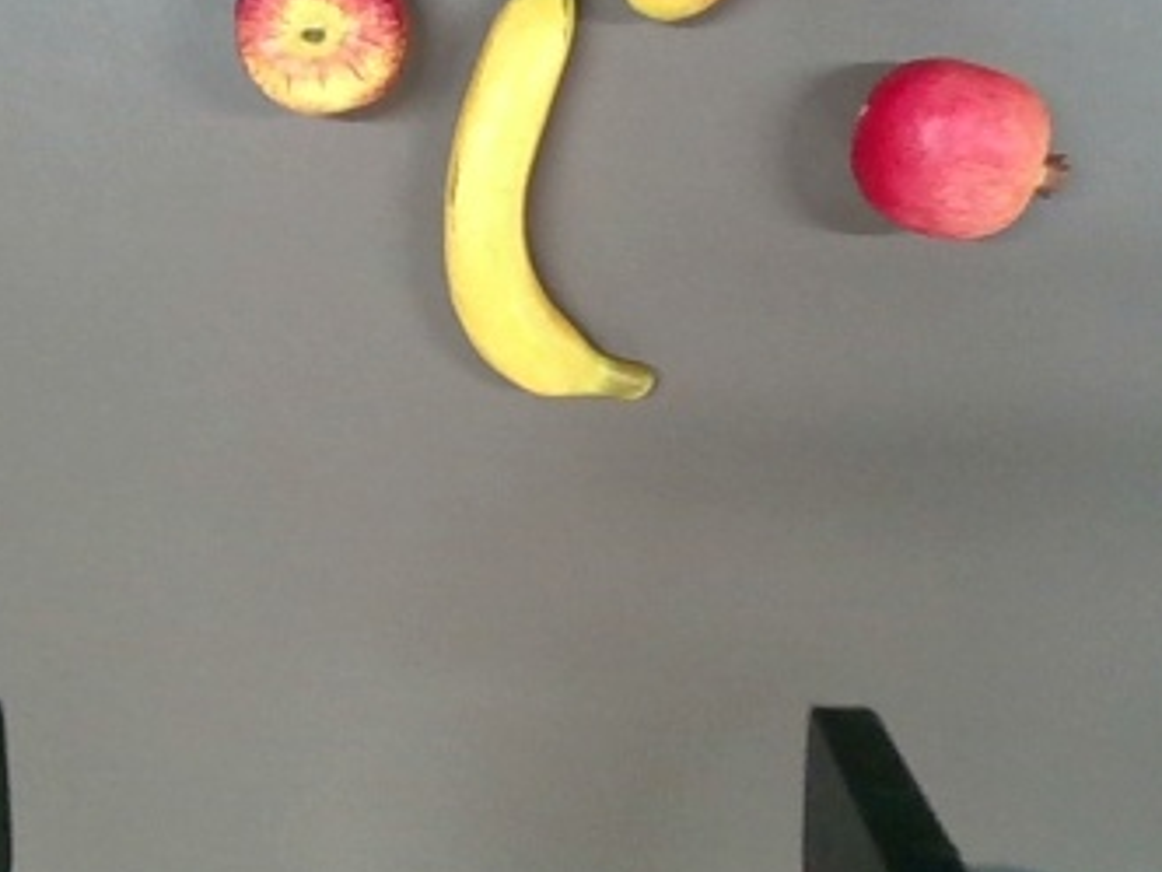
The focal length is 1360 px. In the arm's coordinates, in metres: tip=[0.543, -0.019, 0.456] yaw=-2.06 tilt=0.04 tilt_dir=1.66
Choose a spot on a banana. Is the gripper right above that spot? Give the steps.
Banana: pixel (505, 309)
Where the gripper would land: (501, 297)
Error right in the picture: about 0.001 m
Error up in the picture: about -0.005 m
Picture right, in the arm's axes = (cos(yaw), sin(yaw)) = (cos(-2.06), sin(-2.06)) = (-0.470, -0.883)
Picture up, in the arm's axes = (-sin(yaw), cos(yaw)) = (0.883, -0.470)
Move = error right * picture right + error up * picture up = 0.001 * (-0.470, -0.883) + (-0.005) * (0.883, -0.470) = (-0.005, 0.001) m
Goal = tip + move = (0.543, -0.019) + (-0.005, 0.001) = (0.538, -0.018) m
Distance to move = sqrt((-0.005)^2 + 0.001^2) = 0.005 m
Lined up (within 0.02 m)? 0.005 < 0.02, so yes
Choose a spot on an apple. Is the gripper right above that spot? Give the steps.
Apple: pixel (320, 19)
Where the gripper would land: (501, 297)
Error right in the picture: about -0.070 m
Error up in the picture: about 0.119 m
Picture right, in the arm's axes = (cos(yaw), sin(yaw)) = (cos(-2.06), sin(-2.06)) = (-0.470, -0.883)
Picture up, in the arm's axes = (-sin(yaw), cos(yaw)) = (0.883, -0.470)
Move = error right * picture right + error up * picture up = -0.070 * (-0.470, -0.883) + 0.119 * (0.883, -0.470) = (0.138, 0.006) m
Goal = tip + move = (0.543, -0.019) + (0.138, 0.006) = (0.681, -0.013) m
Distance to move = sqrt(0.138^2 + 0.006^2) = 0.138 m
Lined up (within 0.02 m)? 0.138 >= 0.02, so no
